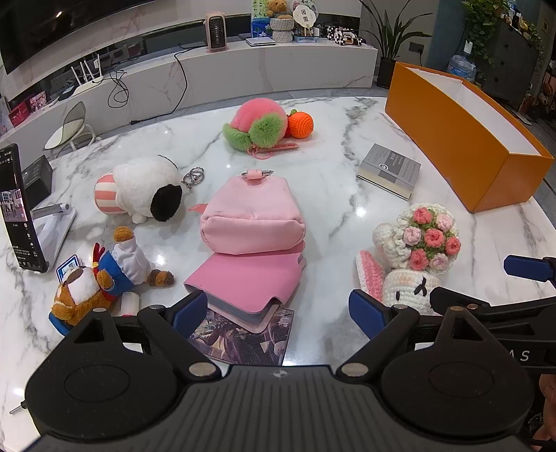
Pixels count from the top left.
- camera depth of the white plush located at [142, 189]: 24.9 centimetres
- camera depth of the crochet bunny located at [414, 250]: 19.9 centimetres
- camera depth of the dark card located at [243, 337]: 19.3 centimetres
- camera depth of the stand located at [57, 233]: 27.3 centimetres
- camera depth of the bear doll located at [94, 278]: 19.2 centimetres
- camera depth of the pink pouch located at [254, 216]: 21.3 centimetres
